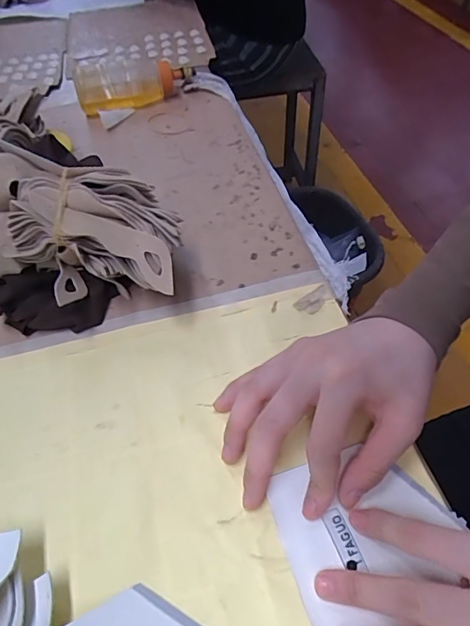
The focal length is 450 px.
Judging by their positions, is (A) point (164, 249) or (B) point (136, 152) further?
(B) point (136, 152)

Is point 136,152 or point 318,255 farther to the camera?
point 318,255

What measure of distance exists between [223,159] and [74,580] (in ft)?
1.274

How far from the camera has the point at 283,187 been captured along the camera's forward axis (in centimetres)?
65.5

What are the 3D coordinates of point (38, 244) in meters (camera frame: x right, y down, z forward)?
(-0.136, -0.047, 0.314)

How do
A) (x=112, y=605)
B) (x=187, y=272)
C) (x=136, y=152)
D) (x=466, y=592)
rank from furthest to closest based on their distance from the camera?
(x=136, y=152) → (x=187, y=272) → (x=112, y=605) → (x=466, y=592)

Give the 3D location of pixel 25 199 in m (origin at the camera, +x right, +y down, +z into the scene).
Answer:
(-0.139, -0.076, 0.301)

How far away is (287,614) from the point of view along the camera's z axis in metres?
0.229

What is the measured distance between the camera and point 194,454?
28.1 cm

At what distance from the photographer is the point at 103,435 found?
0.945ft

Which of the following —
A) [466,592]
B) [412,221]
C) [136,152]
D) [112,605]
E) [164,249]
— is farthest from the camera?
[412,221]

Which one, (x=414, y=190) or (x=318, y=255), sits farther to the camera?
(x=414, y=190)

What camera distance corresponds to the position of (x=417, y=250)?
143.0 centimetres

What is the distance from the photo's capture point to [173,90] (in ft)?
1.825

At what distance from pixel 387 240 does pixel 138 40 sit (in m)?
0.973

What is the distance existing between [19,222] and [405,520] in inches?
11.51

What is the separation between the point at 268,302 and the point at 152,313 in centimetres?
9.0

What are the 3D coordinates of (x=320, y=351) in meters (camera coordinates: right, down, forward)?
(0.050, 0.023, 0.266)

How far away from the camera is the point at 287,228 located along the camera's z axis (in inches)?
15.81

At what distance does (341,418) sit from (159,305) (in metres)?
0.171

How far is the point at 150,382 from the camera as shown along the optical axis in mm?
312

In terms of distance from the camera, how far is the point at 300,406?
0.831 ft

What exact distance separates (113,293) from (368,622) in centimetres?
27.1
